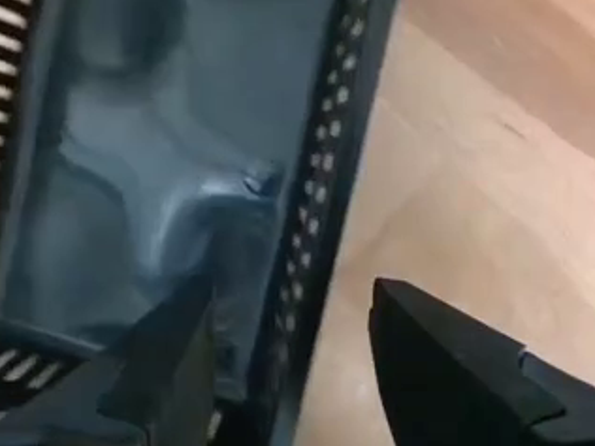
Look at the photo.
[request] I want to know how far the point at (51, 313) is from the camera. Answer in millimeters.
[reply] I'd say 184mm.
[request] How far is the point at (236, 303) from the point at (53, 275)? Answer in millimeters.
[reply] roughly 57mm
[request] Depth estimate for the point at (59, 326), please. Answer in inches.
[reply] 7.3in, roughly.
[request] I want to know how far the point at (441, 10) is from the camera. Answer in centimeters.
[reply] It's 17.1cm away.
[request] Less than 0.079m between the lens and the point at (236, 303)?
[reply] No.
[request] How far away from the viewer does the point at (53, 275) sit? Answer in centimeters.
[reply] Roughly 18.3cm.
